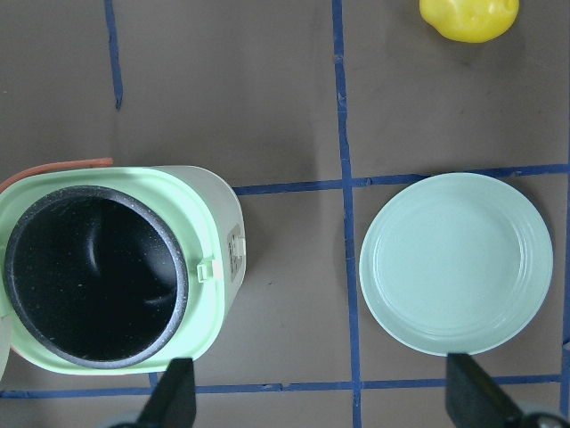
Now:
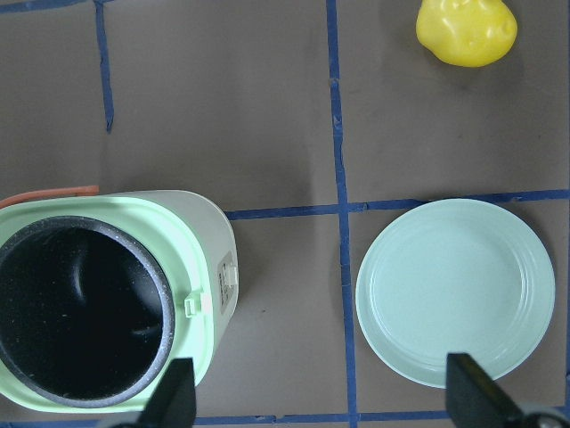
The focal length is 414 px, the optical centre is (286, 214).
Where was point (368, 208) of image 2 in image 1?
[371, 183]
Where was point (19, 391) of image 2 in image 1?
[40, 355]
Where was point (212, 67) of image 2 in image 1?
[218, 45]
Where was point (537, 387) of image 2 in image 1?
[534, 356]
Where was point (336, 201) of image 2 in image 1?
[340, 177]
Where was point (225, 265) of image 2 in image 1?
[234, 236]
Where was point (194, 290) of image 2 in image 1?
[206, 257]
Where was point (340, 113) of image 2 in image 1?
[344, 90]
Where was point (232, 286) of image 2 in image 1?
[240, 257]
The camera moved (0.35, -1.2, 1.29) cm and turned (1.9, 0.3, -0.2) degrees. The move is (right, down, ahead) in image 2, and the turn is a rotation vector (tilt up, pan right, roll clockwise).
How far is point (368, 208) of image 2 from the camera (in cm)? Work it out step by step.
Same point in image 1: (371, 183)
Lens distortion: small
Corrected for the turn = (371, 183) rotated by (-1.9, -0.3, 0.2) degrees = (369, 197)
Parallax in y = 197 - 208 = -11 px
Pixels from centre = 197 - 214 = -17 px
Depth = (focal length * move down - pixels from centre * move ahead) / parallax = (414 * (-1.2) - (-17) * 1.29) / (-11) = (-496.8 - (-21.93)) / (-11) = -474.87 / (-11) = 43.2 cm
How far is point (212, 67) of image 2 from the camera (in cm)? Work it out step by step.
Same point in image 1: (218, 45)
Lens distortion: small
Corrected for the turn = (218, 45) rotated by (-1.9, -0.3, 0.2) degrees = (217, 60)
Parallax in y = 60 - 67 = -7 px, too small to triangulate
Depth: about 43.4 cm
